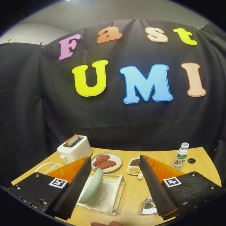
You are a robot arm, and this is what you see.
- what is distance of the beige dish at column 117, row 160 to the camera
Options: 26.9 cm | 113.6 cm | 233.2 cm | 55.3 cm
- 55.3 cm
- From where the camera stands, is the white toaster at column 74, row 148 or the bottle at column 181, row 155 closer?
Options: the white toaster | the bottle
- the bottle
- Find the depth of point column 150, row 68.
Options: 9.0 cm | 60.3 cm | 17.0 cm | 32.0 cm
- 60.3 cm
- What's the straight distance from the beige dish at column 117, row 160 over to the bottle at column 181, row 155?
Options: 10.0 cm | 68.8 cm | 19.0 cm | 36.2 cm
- 36.2 cm
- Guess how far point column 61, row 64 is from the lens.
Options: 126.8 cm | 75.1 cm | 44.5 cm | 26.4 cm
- 75.1 cm
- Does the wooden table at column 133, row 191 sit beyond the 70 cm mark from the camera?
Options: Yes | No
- No
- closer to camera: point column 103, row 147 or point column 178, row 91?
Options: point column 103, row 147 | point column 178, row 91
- point column 178, row 91
